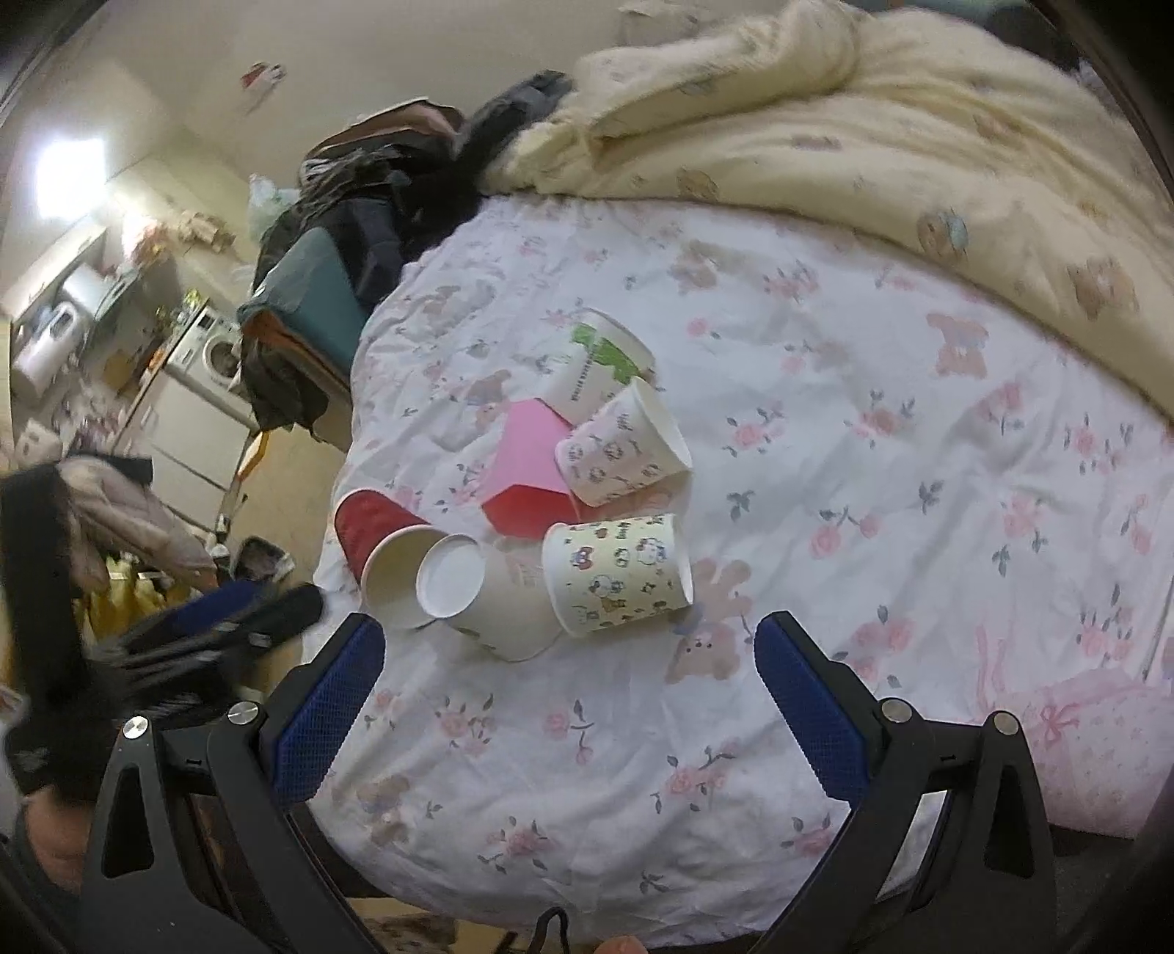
Input: Quick check: is the cartoon-print cup at x=609, y=574 too wide for fingers that open to 38 mm? Yes or no?
Output: yes
Input: the spot where the cartoon-print cup at x=609, y=574 is: what camera-relative move (left/right, up/down, forward/back) gets the cartoon cup at x=483, y=591 there? (in millimeters)
Output: right by 67 mm; up by 11 mm; back by 7 mm
